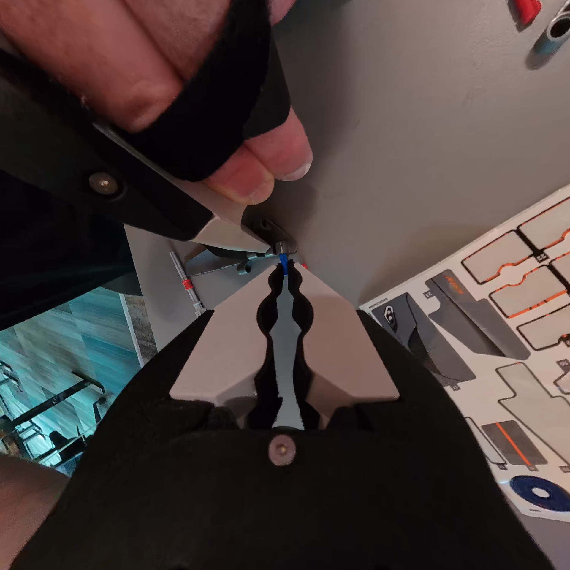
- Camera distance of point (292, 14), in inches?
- 4.5 in from the camera.
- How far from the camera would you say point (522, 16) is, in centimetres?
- The depth is 8.4 cm.
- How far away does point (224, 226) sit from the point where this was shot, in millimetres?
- 102 mm or so.
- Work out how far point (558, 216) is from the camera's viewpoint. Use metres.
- Point (558, 216) sits about 0.096 m away.
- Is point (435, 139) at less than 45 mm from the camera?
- no
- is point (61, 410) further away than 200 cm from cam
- yes
